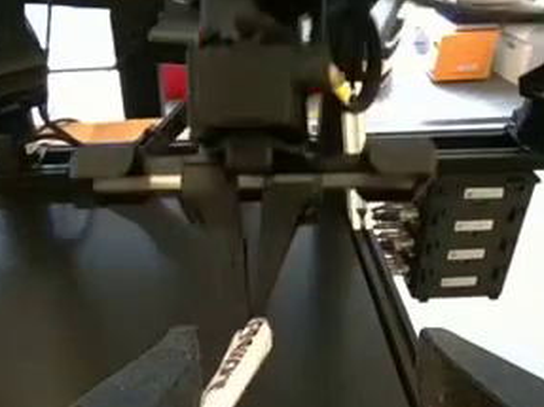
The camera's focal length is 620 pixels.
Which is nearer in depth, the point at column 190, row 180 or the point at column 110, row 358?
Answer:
point at column 190, row 180
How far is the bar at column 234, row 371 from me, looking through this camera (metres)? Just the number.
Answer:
0.279
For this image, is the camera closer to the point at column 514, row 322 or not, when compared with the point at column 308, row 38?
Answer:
no
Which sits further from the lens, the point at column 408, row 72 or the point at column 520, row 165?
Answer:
point at column 408, row 72
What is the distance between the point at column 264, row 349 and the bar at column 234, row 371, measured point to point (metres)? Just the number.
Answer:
0.023
